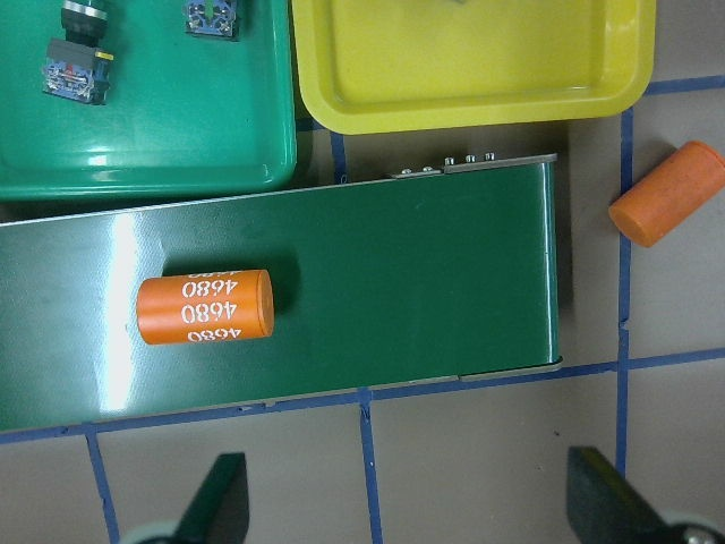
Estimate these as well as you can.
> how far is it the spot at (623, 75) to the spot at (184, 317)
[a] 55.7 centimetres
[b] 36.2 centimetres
b
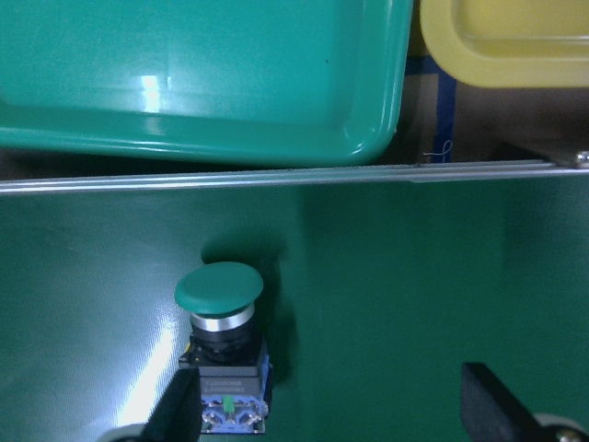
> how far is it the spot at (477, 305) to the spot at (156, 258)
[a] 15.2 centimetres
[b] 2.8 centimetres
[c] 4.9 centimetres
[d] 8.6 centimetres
a
